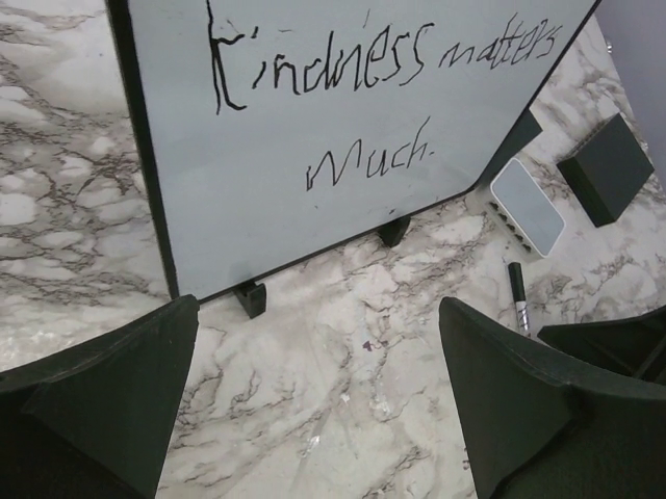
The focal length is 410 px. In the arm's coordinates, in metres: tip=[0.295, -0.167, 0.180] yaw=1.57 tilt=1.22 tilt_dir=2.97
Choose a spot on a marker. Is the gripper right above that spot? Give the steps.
Marker: pixel (514, 267)
Going straight down, the gripper lands at: (226, 344)
Offset right in the picture ~ 0.290 m
Offset up in the picture ~ 0.090 m
Picture right, in the arm's axes = (cos(yaw), sin(yaw)) = (cos(1.57), sin(1.57)) = (0.001, 1.000)
Picture up, in the arm's axes = (-sin(yaw), cos(yaw)) = (-1.000, 0.001)
Move = offset right * picture right + offset up * picture up = 0.290 * (0.001, 1.000) + 0.090 * (-1.000, 0.001) = (-0.090, 0.290) m
Target = tip + move = (0.295, -0.167) + (-0.090, 0.290) = (0.205, 0.123) m
Length of the move = sqrt((-0.090)**2 + 0.290**2) = 0.304 m
Lined up (within 0.02 m)? 0.304 >= 0.02, so no
